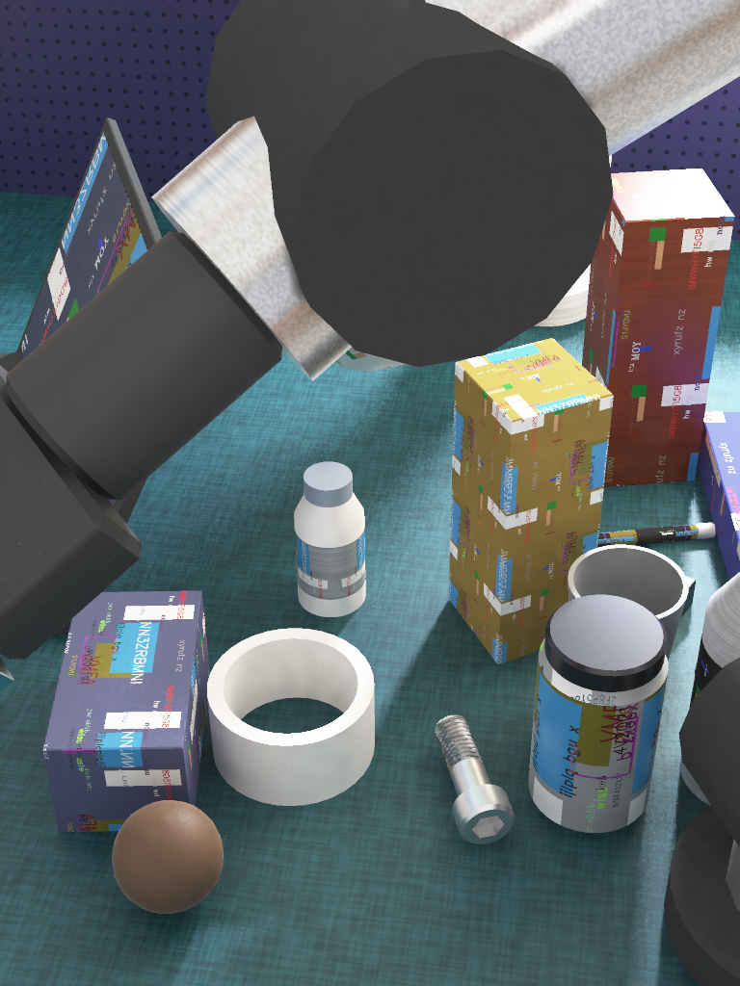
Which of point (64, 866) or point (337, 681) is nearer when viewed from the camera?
point (64, 866)

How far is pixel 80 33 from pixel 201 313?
989 millimetres

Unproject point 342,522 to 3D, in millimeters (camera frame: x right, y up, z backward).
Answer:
(-17, -18, -911)

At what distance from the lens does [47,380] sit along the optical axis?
0.45 m

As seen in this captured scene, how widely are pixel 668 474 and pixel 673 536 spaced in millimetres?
70

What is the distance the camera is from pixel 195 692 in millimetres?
832

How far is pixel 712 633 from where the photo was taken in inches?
30.15

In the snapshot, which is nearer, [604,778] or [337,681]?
[604,778]

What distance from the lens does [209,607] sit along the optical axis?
960 mm

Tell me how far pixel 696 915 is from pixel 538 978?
0.276ft

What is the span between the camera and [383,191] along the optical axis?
42.1cm

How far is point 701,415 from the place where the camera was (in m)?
1.03

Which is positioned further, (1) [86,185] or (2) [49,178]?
(2) [49,178]

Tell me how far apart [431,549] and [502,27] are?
603 mm

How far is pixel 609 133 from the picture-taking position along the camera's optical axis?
0.44 meters

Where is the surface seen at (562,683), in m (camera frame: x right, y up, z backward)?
(0.097, -0.096, -0.752)

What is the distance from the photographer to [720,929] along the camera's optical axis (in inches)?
28.14
